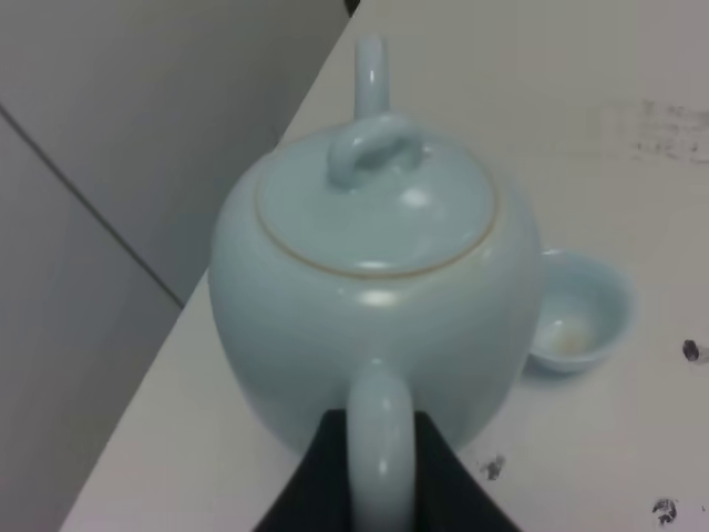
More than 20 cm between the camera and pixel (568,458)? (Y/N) Y.
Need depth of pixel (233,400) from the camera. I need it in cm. 36
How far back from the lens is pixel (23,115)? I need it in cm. 45
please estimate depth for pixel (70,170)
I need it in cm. 49
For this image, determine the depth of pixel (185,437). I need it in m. 0.35
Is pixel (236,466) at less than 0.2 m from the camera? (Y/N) N.
